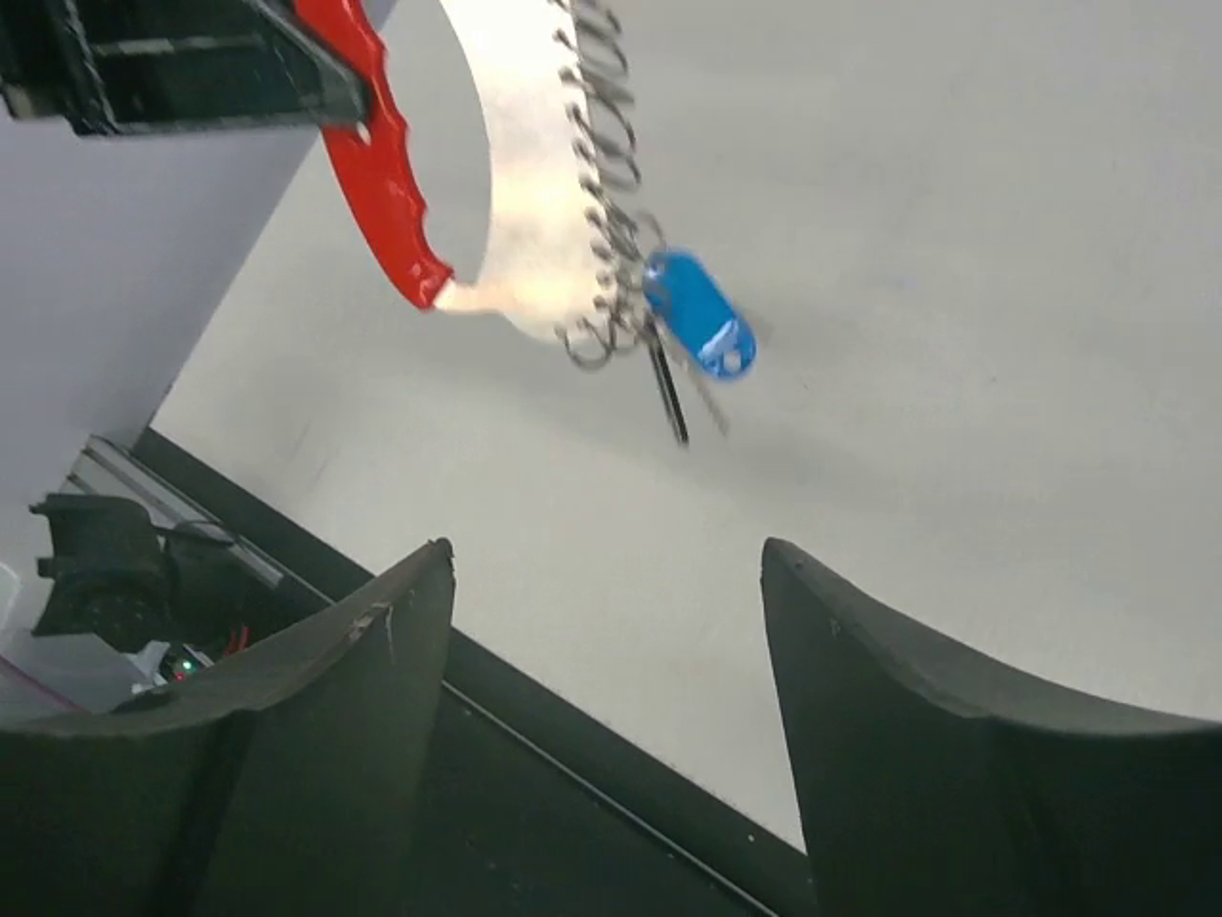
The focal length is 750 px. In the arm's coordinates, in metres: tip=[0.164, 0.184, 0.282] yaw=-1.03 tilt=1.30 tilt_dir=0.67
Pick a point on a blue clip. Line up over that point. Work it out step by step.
Blue clip: pixel (684, 297)
Going straight down, the gripper lands at: (836, 684)
Gap right in the image ≈ -0.002 m
Gap up in the image ≈ 0.103 m
Image right, in the arm's axes = (cos(yaw), sin(yaw)) = (cos(-1.03), sin(-1.03)) = (0.515, -0.857)
Image up, in the arm's axes = (-sin(yaw), cos(yaw)) = (0.857, 0.515)
Move = gap right · image right + gap up · image up = -0.002 · (0.515, -0.857) + 0.103 · (0.857, 0.515) = (0.087, 0.055) m
Goal = tip + move = (0.164, 0.184) + (0.087, 0.055) = (0.251, 0.239) m
Distance to move = √(0.087² + 0.055²) = 0.103 m
Lined up to begin with (within 0.02 m)? 0.103 ≥ 0.02, so no
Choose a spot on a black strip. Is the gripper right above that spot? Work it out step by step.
Black strip: pixel (718, 835)
Going straight down, the gripper lands at: (836, 684)
Gap right in the image ≈ -0.067 m
Gap up in the image ≈ -0.071 m
Image right, in the arm's axes = (cos(yaw), sin(yaw)) = (cos(-1.03), sin(-1.03)) = (0.515, -0.857)
Image up, in the arm's axes = (-sin(yaw), cos(yaw)) = (0.857, 0.515)
Move = gap right · image right + gap up · image up = -0.067 · (0.515, -0.857) + (-0.071) · (0.857, 0.515) = (-0.095, 0.021) m
Goal = tip + move = (0.164, 0.184) + (-0.095, 0.021) = (0.069, 0.205) m
Distance to move = √((-0.095)² + 0.021²) = 0.097 m
Lined up (within 0.02 m)? 0.097 ≥ 0.02, so no
